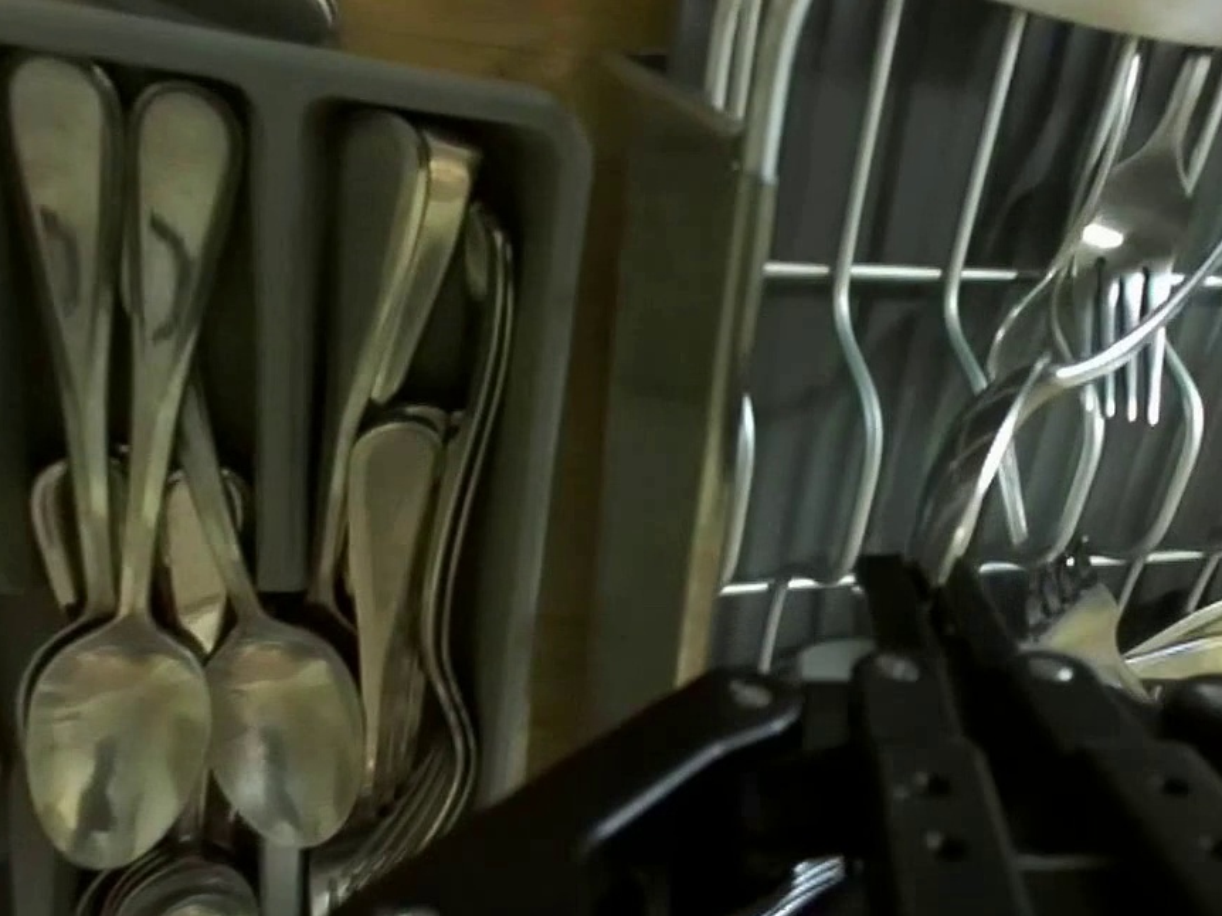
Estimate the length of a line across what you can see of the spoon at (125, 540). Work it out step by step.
Physical span ≈ 18.8 cm
Endpoints: (108, 867), (149, 90)
Span in the image = √((149 - 108)² + (867 - 90)²) = 778 px
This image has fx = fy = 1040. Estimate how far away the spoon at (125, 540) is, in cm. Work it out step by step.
Distance from the camera = focal length · physical span / span in the image = 1040 · 18.8 / 778 = 25.1 cm
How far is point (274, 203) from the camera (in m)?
0.21
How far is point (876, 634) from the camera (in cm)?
14.2
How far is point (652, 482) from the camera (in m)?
0.20
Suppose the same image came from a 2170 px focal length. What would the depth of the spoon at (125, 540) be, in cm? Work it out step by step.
Distance from the camera = focal length · physical span / span in the image = 2170 · 18.8 / 778 = 52.4 cm
